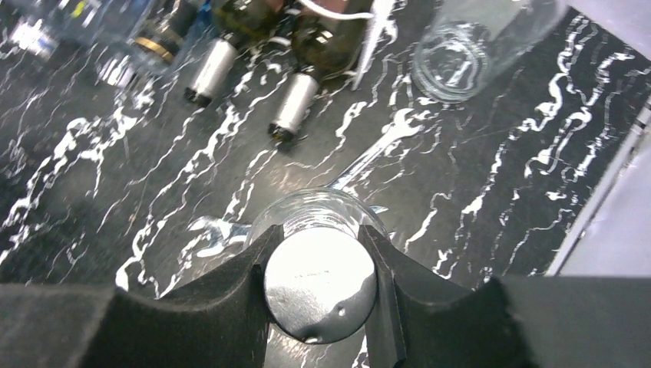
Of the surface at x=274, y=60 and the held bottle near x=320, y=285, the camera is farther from the surface at x=274, y=60.
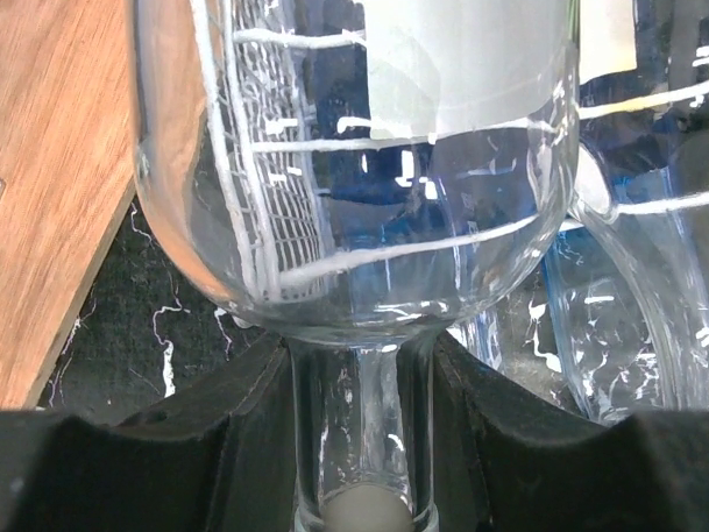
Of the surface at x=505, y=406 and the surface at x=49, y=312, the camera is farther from the surface at x=49, y=312.
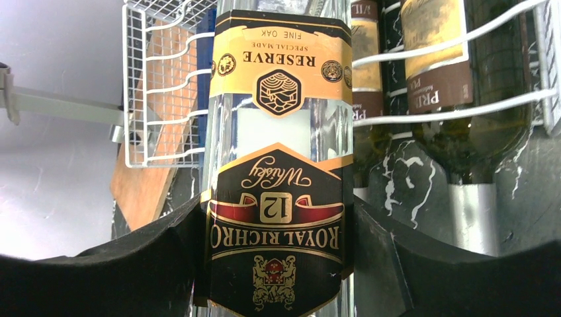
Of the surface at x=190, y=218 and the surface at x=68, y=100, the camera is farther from the surface at x=68, y=100.
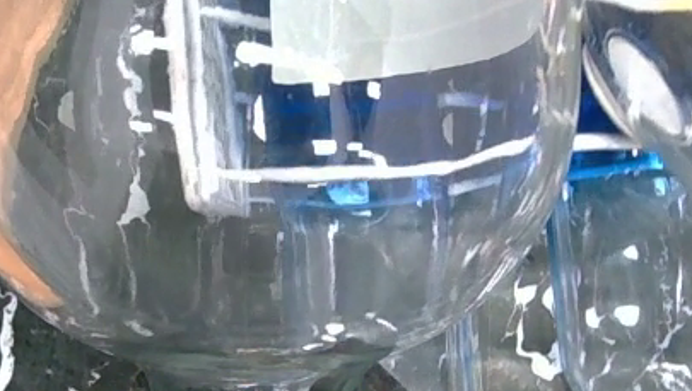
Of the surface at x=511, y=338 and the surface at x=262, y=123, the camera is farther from the surface at x=511, y=338.
